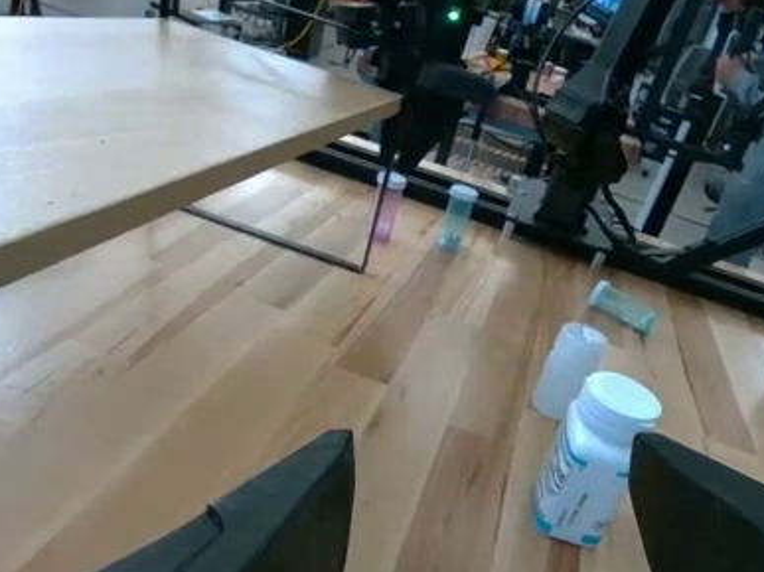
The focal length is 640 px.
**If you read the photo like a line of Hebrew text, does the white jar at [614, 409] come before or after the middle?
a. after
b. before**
b. before

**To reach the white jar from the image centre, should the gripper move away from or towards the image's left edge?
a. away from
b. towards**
a. away from

